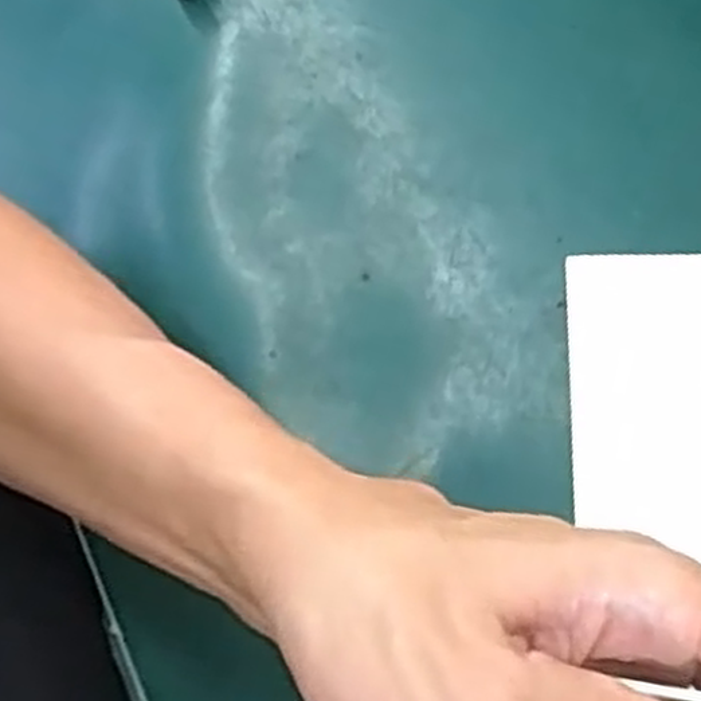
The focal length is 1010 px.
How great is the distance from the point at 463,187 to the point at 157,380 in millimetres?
166

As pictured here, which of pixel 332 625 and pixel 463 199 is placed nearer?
pixel 332 625

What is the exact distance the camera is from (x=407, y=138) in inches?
16.67

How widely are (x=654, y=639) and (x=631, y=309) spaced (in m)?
0.173

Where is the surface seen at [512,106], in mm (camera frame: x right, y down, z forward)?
(69, -104, 419)

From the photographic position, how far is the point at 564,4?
43.2 cm

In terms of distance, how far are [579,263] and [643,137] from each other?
0.217 feet

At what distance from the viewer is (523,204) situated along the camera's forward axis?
1.318ft

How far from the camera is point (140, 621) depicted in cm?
37.4

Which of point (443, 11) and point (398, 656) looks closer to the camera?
point (398, 656)

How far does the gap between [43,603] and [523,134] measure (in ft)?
0.830

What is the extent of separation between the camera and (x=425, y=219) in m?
0.406

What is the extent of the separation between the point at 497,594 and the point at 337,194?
228mm

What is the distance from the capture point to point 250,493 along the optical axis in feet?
0.863

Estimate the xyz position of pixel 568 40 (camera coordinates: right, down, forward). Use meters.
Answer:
(0.095, -0.136, 0.425)

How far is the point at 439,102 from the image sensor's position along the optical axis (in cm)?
42.8

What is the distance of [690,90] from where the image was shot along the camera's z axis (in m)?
0.402

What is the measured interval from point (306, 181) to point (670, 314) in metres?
0.158

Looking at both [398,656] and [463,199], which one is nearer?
[398,656]

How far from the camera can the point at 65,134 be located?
49.1cm

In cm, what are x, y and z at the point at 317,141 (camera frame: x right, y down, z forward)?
(-1.3, -8.8, 42.7)
